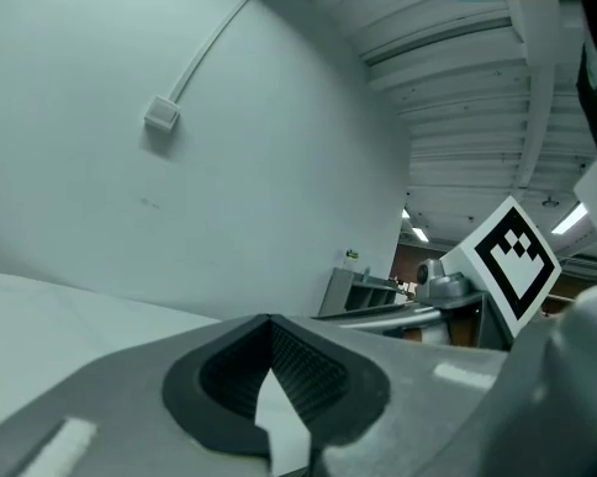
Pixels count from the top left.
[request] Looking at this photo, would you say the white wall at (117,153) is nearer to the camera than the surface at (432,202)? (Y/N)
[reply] Y
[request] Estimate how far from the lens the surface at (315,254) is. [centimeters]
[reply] approximately 93.8 cm
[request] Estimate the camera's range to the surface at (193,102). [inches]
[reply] approximately 17.2 in
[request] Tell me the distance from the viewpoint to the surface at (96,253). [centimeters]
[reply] approximately 33.9 cm
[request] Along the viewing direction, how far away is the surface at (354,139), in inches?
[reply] approximately 40.4 in
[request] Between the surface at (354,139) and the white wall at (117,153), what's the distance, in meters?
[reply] approximately 1.143 m
